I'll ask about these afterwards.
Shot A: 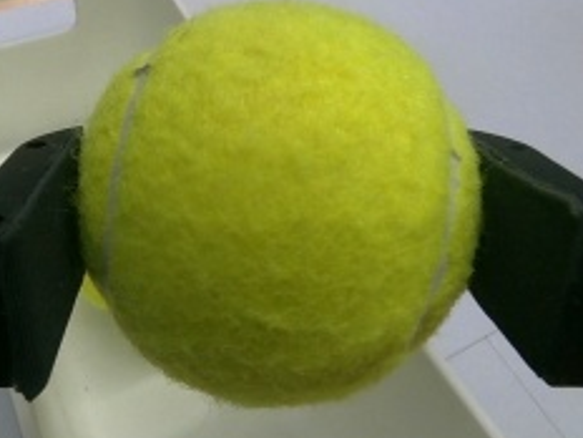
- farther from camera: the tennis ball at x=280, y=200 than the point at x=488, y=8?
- No
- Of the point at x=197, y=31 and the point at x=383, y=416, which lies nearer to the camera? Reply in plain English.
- Of the point at x=383, y=416 and the point at x=197, y=31, the one nearer the lens is the point at x=197, y=31.
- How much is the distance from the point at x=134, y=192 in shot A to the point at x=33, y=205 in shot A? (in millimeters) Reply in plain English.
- The distance of the point at x=134, y=192 in shot A from the point at x=33, y=205 in shot A is about 22 millimetres.
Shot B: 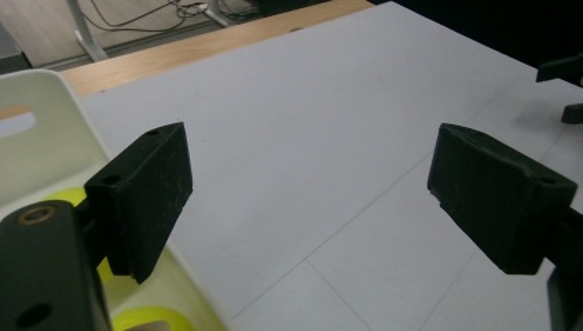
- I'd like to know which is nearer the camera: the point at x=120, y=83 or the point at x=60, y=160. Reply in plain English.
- Comparing the point at x=120, y=83 and the point at x=60, y=160, the smaller distance from the camera belongs to the point at x=60, y=160.
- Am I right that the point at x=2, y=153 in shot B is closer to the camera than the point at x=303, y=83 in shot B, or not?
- Yes
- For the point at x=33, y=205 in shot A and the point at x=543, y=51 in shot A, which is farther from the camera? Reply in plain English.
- Between the point at x=543, y=51 in shot A and the point at x=33, y=205 in shot A, the one that lies farther from the camera is the point at x=543, y=51 in shot A.
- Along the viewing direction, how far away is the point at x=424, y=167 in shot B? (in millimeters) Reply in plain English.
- The point at x=424, y=167 in shot B sits 327 millimetres from the camera.
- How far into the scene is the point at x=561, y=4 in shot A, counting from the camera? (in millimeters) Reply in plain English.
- Measured from the camera, the point at x=561, y=4 in shot A is 421 millimetres away.
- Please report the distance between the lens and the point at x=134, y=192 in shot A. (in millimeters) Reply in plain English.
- The point at x=134, y=192 in shot A sits 62 millimetres from the camera.
